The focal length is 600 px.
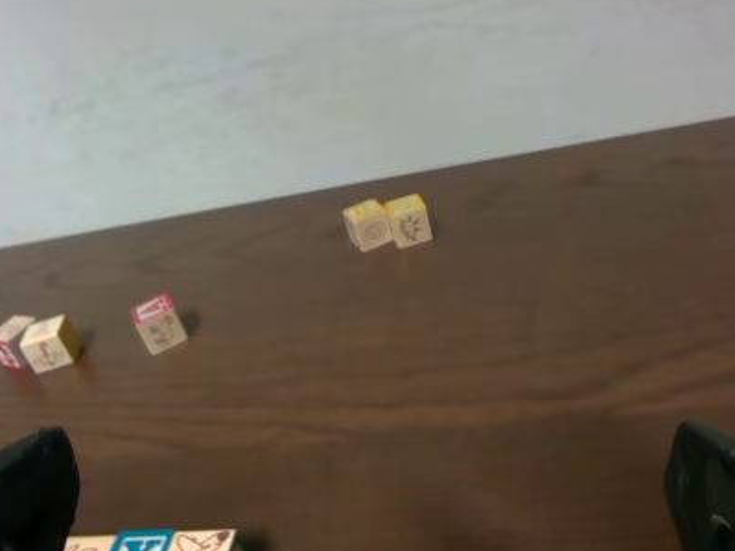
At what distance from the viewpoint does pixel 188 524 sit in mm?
309

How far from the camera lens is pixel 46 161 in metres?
0.641

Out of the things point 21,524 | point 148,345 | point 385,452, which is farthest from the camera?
point 148,345

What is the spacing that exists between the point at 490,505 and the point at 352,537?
6.6cm

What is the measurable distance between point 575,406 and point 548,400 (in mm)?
14

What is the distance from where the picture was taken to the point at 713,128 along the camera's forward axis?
0.533 metres

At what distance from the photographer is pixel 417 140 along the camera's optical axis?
58.1 centimetres

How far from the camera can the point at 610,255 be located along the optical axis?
413mm

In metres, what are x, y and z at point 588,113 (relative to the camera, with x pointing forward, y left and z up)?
(0.547, -0.203, 0.149)

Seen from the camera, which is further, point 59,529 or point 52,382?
point 52,382

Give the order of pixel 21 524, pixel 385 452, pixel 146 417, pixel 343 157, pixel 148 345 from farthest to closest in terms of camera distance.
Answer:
pixel 343 157 → pixel 148 345 → pixel 146 417 → pixel 385 452 → pixel 21 524

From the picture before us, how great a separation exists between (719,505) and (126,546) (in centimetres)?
25.6

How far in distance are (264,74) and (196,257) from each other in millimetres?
186

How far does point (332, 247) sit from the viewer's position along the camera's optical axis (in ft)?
1.694

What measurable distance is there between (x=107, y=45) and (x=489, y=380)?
0.482 meters

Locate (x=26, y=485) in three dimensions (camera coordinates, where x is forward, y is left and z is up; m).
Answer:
(0.085, 0.049, -0.030)

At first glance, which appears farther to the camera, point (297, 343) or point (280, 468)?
point (297, 343)

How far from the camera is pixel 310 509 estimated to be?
29.9 cm

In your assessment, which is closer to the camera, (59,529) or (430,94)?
(59,529)

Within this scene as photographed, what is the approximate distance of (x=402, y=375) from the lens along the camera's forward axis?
364mm

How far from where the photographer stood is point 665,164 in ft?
1.636

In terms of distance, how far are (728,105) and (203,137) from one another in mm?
495

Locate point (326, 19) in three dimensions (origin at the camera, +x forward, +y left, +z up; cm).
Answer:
(53.0, 3.7, 23.1)
